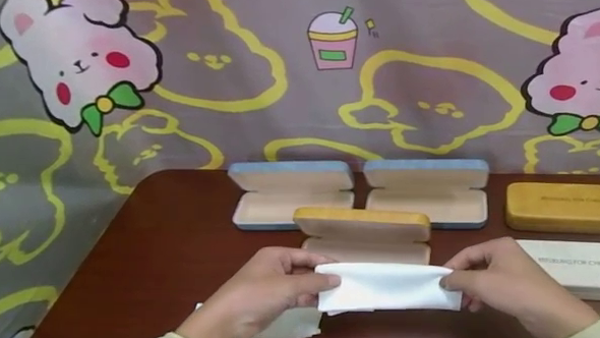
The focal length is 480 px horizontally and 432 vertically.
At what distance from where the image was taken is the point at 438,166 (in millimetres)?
575

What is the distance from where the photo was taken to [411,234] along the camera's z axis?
0.571 metres

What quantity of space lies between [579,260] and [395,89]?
12.25 inches

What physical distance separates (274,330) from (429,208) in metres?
0.272

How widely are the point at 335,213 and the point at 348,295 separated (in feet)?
0.381

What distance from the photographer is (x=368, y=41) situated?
1.787ft

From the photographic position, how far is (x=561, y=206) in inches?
20.85

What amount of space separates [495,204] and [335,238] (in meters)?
0.232

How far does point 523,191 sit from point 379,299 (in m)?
0.252

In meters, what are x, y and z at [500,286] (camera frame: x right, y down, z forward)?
(0.170, 0.112, 0.383)

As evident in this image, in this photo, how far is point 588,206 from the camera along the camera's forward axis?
0.524 metres

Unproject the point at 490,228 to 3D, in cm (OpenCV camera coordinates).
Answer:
(24.5, 8.5, 58.7)

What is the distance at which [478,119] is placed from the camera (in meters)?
0.587

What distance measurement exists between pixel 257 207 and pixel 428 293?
0.302m

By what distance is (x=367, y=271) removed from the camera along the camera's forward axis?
47.6 cm

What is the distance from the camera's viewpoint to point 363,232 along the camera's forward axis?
58.2 centimetres

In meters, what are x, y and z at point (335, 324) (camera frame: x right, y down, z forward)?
(0.039, 0.193, 0.533)

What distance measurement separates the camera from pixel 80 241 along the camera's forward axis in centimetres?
68.6
